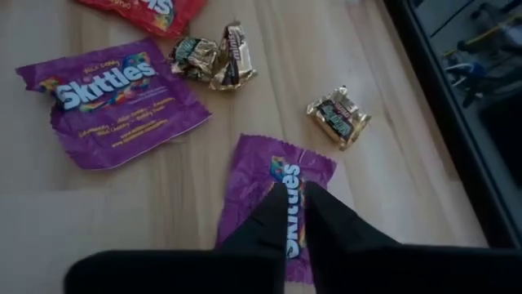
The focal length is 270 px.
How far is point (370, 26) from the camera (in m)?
0.297
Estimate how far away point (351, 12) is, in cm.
29.3
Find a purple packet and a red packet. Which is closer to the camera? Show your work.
Purple packet: at (127, 105), depth ≈ 15.6 cm
Red packet: at (161, 15), depth ≈ 18.5 cm
Compare the depths: 15.6 < 18.5
Closer: purple packet
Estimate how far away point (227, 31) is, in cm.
18.3
